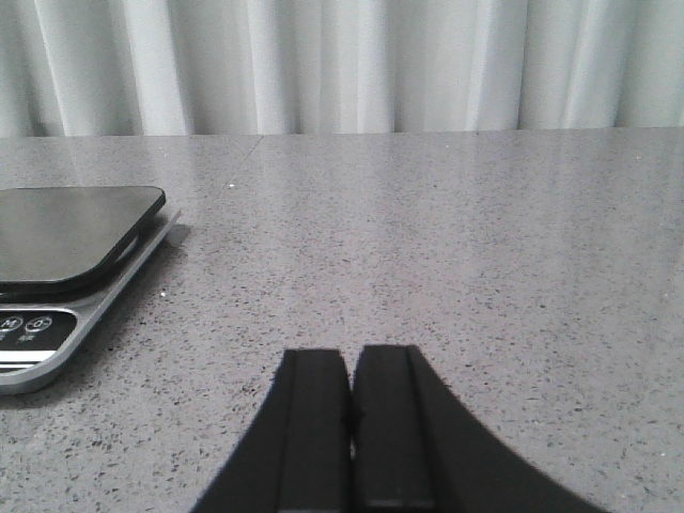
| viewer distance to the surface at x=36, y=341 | 9.7 in. |
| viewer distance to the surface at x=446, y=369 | 10.0 in. |
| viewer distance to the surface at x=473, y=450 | 2.9 in. |
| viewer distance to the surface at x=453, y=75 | 26.5 in. |
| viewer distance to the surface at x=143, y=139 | 26.8 in. |
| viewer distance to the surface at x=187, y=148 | 25.1 in. |
